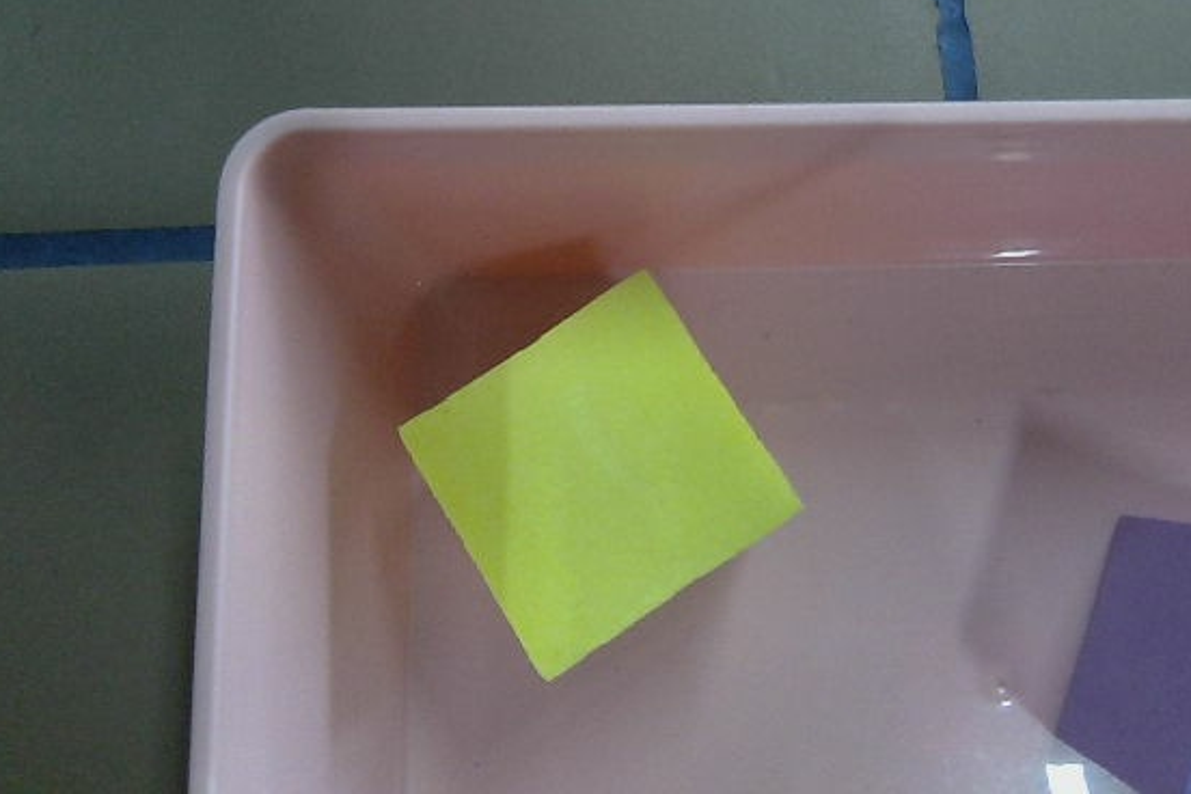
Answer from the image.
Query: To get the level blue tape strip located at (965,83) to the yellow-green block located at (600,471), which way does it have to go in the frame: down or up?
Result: down
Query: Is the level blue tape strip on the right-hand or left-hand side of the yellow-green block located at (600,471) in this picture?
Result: right
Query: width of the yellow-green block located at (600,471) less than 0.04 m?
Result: no
